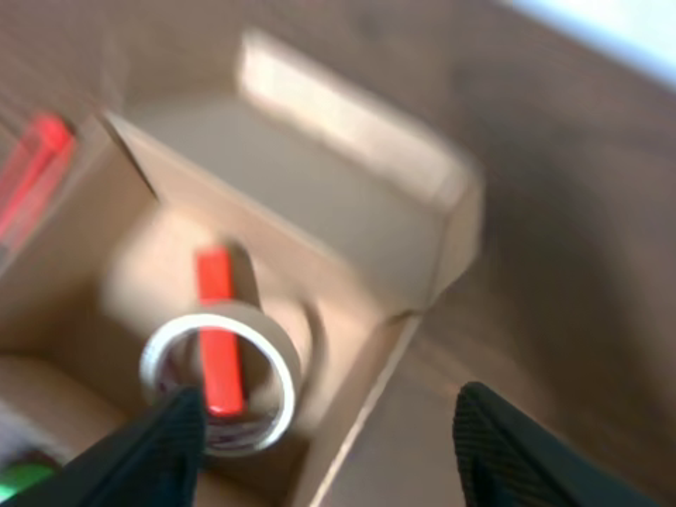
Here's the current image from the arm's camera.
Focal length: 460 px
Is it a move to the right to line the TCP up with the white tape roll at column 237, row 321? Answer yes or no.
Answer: No.
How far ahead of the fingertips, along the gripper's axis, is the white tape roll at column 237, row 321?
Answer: Approximately 13.2 centimetres.
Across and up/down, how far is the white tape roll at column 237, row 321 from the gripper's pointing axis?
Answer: Left 4.9 centimetres / down 6.3 centimetres.
